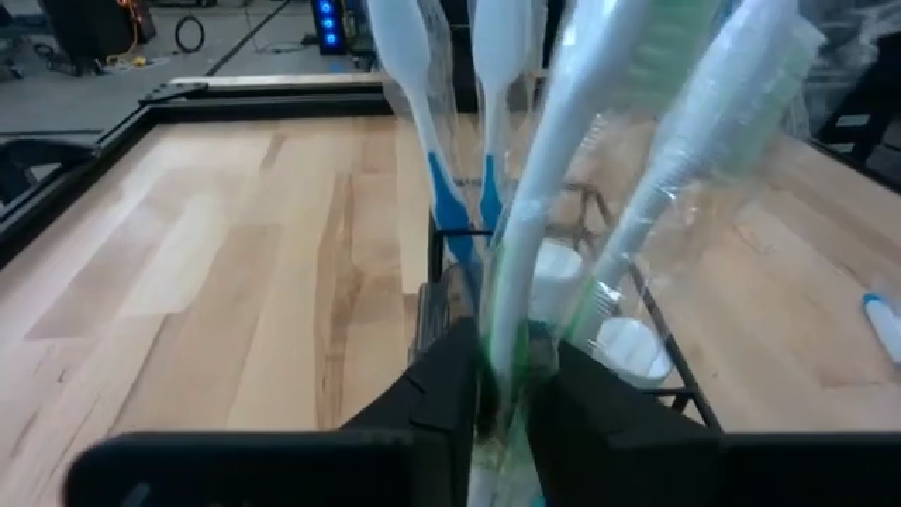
Q: What is the fingertip distance to the toothbrush at (501,40)? Answer in a sentence.
A: Distance from the claw tips to the toothbrush at (501,40) is estimated at 76 mm.
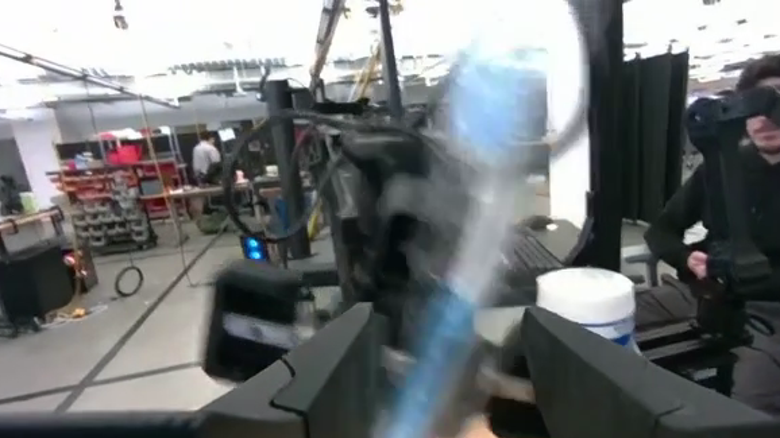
Q: What is the fingertip distance to the white bottle at (587,294)? Answer in a sentence.
A: Distance from the claw tips to the white bottle at (587,294) is estimated at 416 mm.
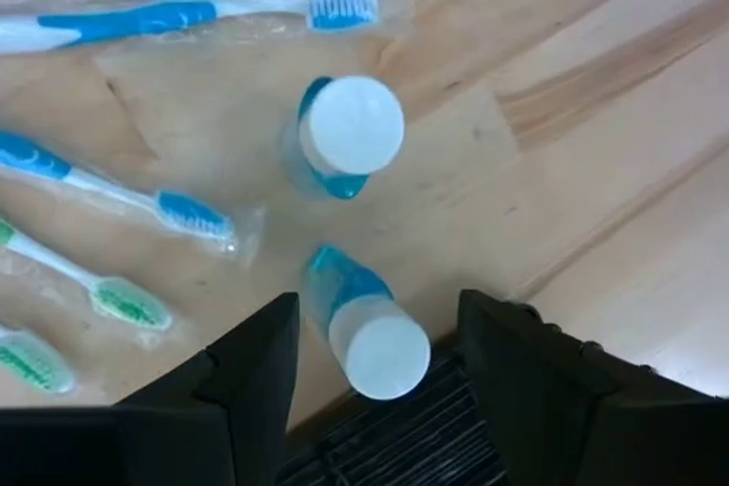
Q: What is the fingertip distance to the toothbrush at (16,34)? Answer in a sentence.
A: Distance from the claw tips to the toothbrush at (16,34) is estimated at 166 mm.
